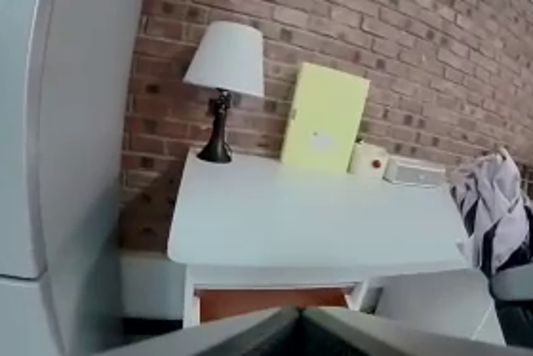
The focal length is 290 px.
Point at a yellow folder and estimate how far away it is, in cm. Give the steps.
Pixel: (330, 99)
Edge pixels: (291, 112), (356, 128)
Size in the image = √((356 - 291)² + (128 - 112)²) = 67 px
Physical size ≈ 21.8 cm
Distance = focal length × physical size / size in the image = 290 × 21.8 / 67 = 94.4 cm
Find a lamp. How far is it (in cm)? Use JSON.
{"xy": [229, 63], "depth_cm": 64.3}
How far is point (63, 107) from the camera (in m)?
0.324
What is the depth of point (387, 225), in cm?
58.1
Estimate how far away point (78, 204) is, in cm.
43.6
